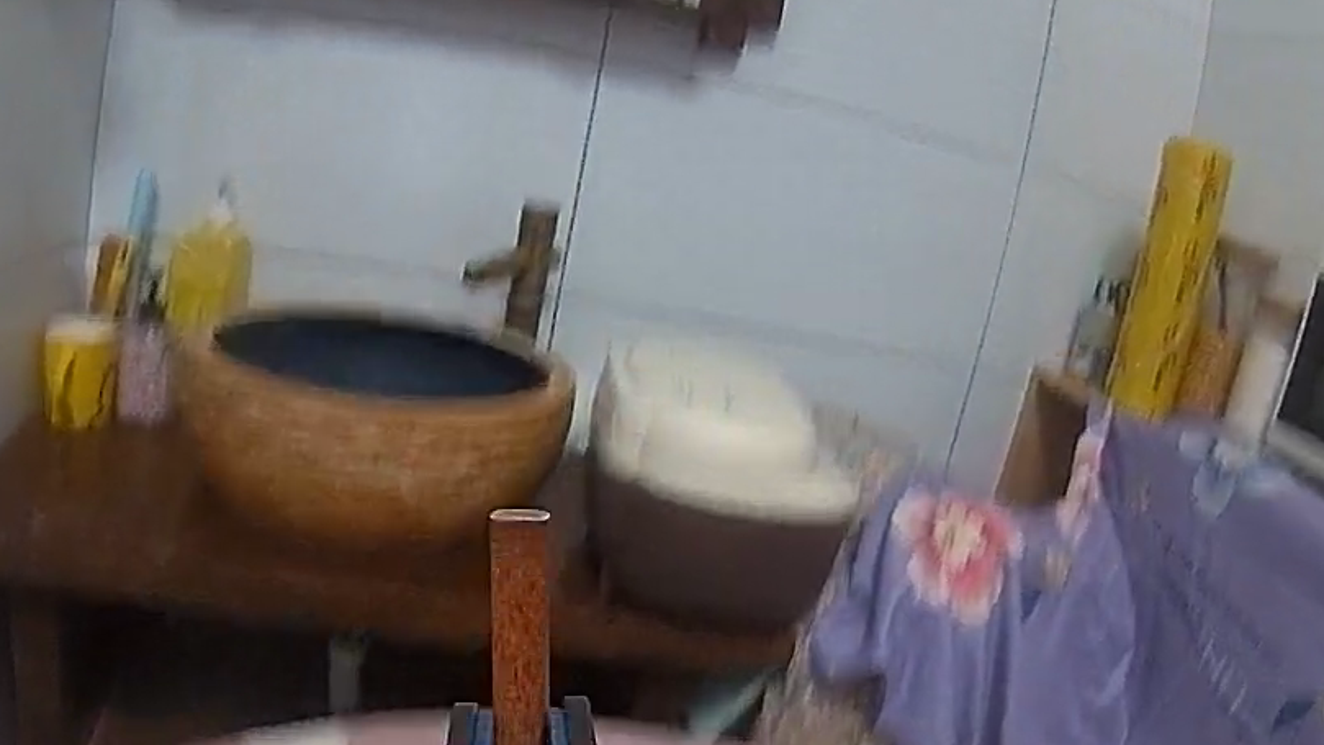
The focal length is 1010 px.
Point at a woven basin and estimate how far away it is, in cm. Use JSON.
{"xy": [359, 429], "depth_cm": 81.2}
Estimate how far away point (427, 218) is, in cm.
118.2
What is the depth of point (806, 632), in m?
0.89
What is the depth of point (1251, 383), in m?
0.99
